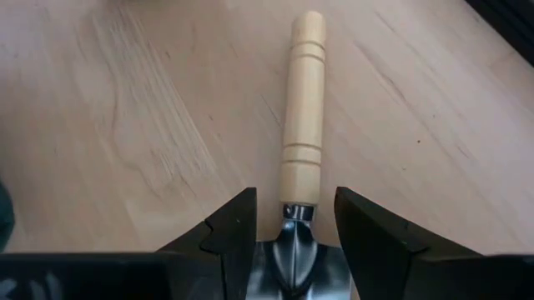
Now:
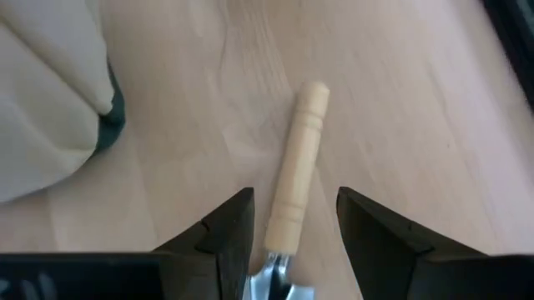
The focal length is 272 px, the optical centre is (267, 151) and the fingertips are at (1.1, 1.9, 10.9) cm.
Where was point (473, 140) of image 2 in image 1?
[450, 121]
